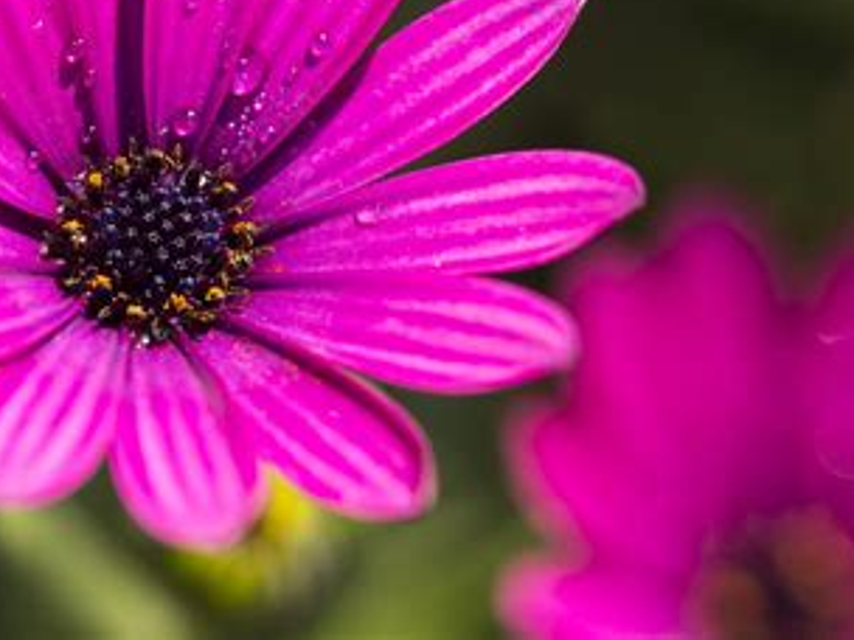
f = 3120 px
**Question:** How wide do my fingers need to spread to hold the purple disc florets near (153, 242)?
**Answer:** Roughly 13 mm.

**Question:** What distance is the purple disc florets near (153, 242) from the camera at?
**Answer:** Roughly 212 mm.

